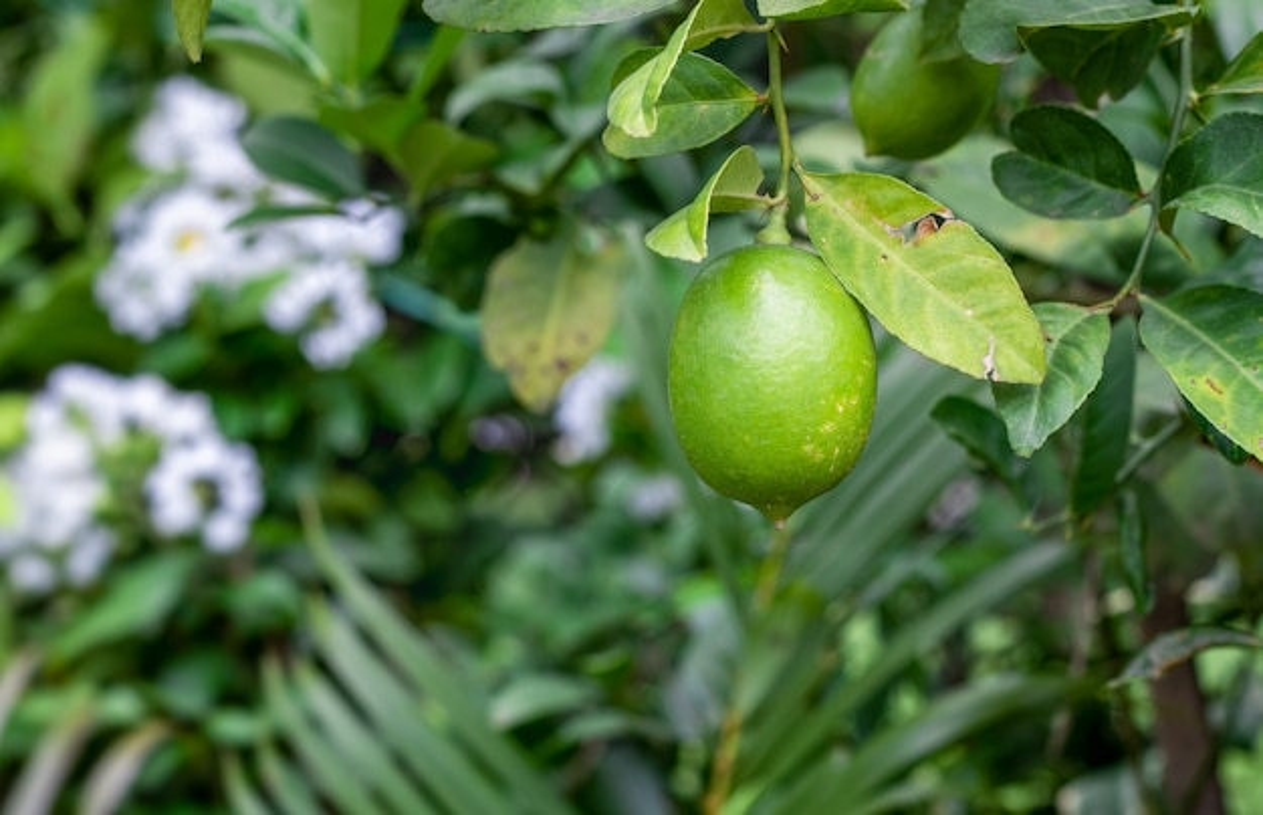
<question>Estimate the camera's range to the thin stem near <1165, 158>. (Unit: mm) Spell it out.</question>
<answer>five hundred twenty-two millimetres</answer>
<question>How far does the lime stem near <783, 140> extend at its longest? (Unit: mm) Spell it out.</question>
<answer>forty-six millimetres</answer>
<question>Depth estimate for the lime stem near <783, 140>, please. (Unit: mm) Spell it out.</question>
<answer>four hundred sixty-seven millimetres</answer>
